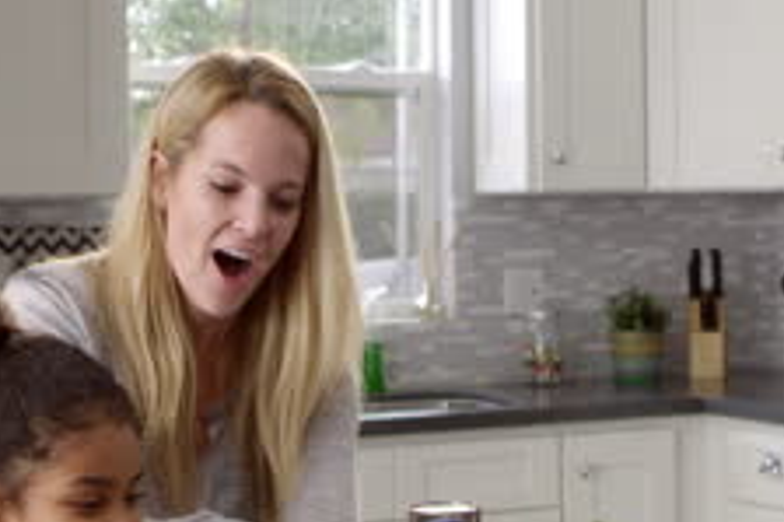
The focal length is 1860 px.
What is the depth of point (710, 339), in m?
5.066
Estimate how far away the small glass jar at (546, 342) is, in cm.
505.1
